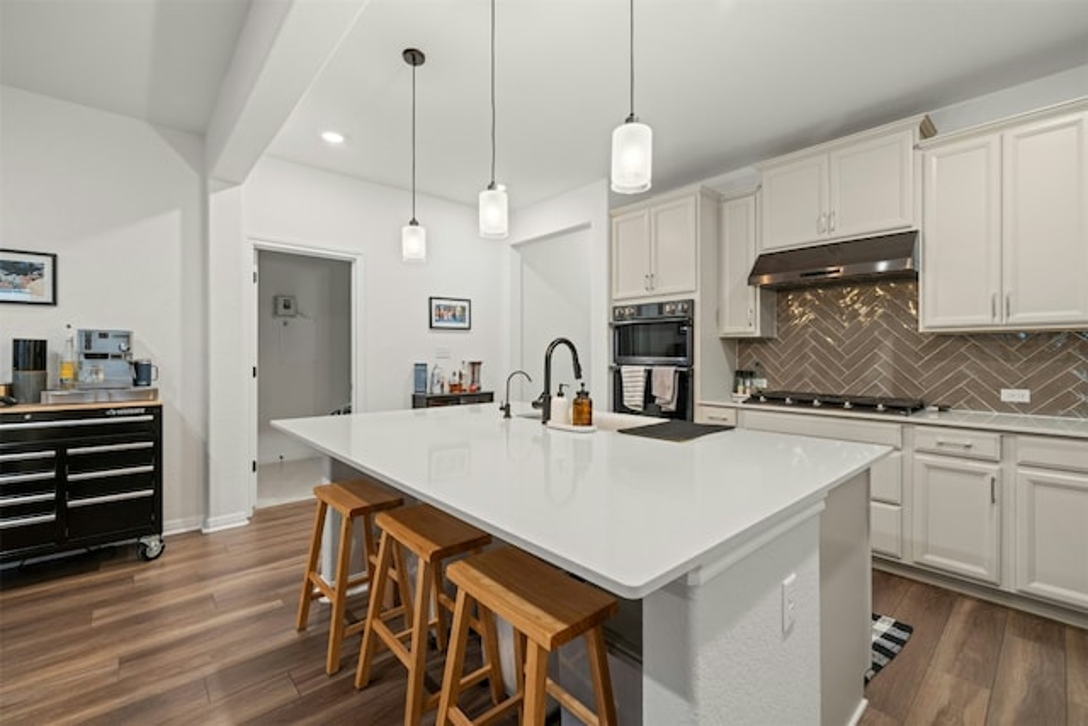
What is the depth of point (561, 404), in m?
2.077
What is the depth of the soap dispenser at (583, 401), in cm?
199.7
